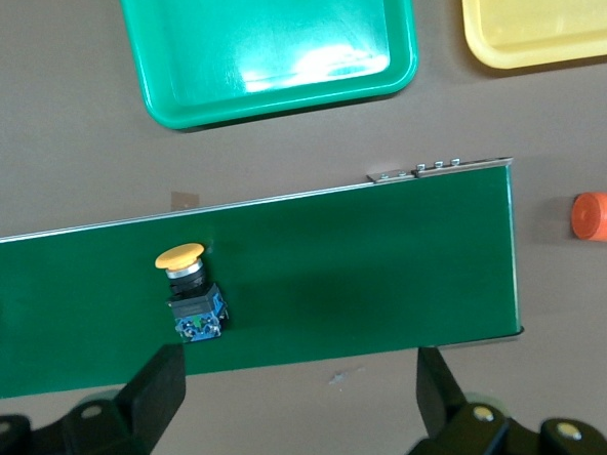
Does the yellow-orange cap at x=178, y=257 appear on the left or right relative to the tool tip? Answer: left
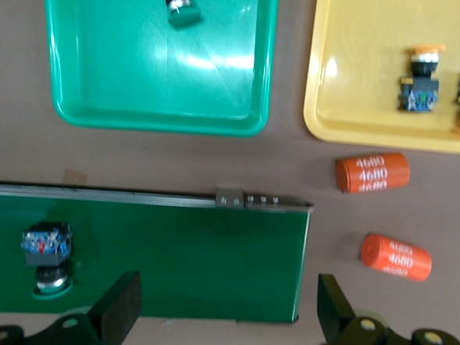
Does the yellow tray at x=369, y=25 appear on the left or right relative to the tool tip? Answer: right
